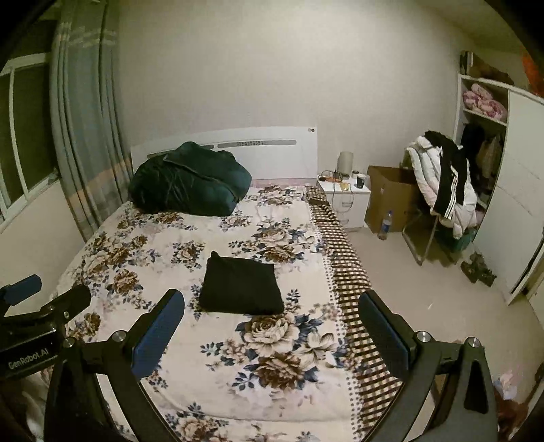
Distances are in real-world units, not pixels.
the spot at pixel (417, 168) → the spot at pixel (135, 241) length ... 2.15 metres
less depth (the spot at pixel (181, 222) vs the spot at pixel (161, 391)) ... The spot at pixel (161, 391)
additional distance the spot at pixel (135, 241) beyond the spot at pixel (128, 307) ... 0.38 metres
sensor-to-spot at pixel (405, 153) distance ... 1.51 metres
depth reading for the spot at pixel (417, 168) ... 1.37 metres
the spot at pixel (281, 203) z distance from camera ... 1.44 metres
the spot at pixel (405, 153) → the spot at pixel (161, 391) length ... 2.26 metres
